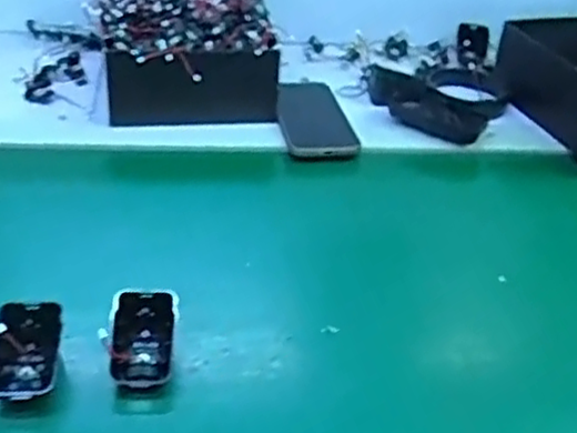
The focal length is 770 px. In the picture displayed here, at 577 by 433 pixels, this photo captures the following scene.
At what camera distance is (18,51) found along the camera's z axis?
3.088ft

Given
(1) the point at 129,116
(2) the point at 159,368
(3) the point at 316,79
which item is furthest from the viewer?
(3) the point at 316,79

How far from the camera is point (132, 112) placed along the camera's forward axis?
784 millimetres

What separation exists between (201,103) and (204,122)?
22 millimetres

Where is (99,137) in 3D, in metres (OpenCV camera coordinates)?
(-0.196, -0.082, 0.801)

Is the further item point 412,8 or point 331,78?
point 412,8

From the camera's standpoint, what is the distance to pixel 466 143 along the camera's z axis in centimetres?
83.3

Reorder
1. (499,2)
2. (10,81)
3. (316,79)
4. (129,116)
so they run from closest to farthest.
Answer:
(129,116) → (10,81) → (316,79) → (499,2)

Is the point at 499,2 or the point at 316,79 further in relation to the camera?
the point at 499,2

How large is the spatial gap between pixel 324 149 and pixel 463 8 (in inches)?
17.11

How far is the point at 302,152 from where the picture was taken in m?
0.79

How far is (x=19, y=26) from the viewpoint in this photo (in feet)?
3.21

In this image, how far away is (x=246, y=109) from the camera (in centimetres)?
79.7

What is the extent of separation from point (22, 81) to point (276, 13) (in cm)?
40.9

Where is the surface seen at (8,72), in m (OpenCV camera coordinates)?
(-0.323, -0.166, 0.893)

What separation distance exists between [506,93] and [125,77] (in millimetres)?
468

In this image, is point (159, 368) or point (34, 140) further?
point (34, 140)

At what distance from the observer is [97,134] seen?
80.4cm

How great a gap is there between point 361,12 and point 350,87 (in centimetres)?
22.3

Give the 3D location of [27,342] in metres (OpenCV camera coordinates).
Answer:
(-0.178, 0.086, 0.528)

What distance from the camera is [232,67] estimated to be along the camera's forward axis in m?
0.77

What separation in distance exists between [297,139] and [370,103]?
0.389 feet

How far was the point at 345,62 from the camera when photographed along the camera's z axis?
100.9 centimetres
